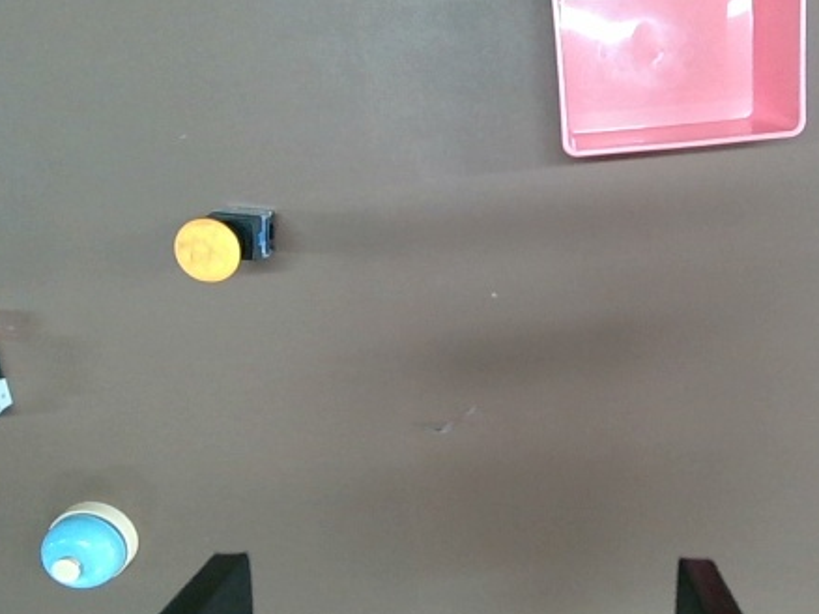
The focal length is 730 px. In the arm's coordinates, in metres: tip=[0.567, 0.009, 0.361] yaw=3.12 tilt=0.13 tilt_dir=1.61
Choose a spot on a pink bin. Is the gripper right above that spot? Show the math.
Pink bin: pixel (677, 40)
Spot straight below the gripper: (494, 272)
Error right in the image ≈ 0.125 m
Error up in the image ≈ 0.156 m
Image right, in the arm's axes = (cos(yaw), sin(yaw)) = (cos(3.12), sin(3.12)) = (-1.000, 0.022)
Image up, in the arm's axes = (-sin(yaw), cos(yaw)) = (-0.022, -1.000)
Move = error right * image right + error up * image up = 0.125 * (-1.000, 0.022) + 0.156 * (-0.022, -1.000) = (-0.128, -0.153) m
Goal = tip + move = (0.567, 0.009) + (-0.128, -0.153) = (0.439, -0.144) m
Length of the move = sqrt((-0.128)^2 + (-0.153)^2) = 0.199 m
Lined up (within 0.02 m)? 0.199 >= 0.02, so no
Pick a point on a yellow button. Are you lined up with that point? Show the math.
Yellow button: pixel (204, 246)
Spot straight below the gripper: (494, 272)
Error right in the image ≈ -0.171 m
Error up in the image ≈ 0.033 m
Image right, in the arm's axes = (cos(yaw), sin(yaw)) = (cos(3.12), sin(3.12)) = (-1.000, 0.022)
Image up, in the arm's axes = (-sin(yaw), cos(yaw)) = (-0.022, -1.000)
Move = error right * image right + error up * image up = -0.171 * (-1.000, 0.022) + 0.033 * (-0.022, -1.000) = (0.170, -0.037) m
Goal = tip + move = (0.567, 0.009) + (0.170, -0.037) = (0.737, -0.028) m
Length of the move = sqrt(0.170^2 + (-0.037)^2) = 0.174 m
Lined up (within 0.02 m)? 0.174 >= 0.02, so no
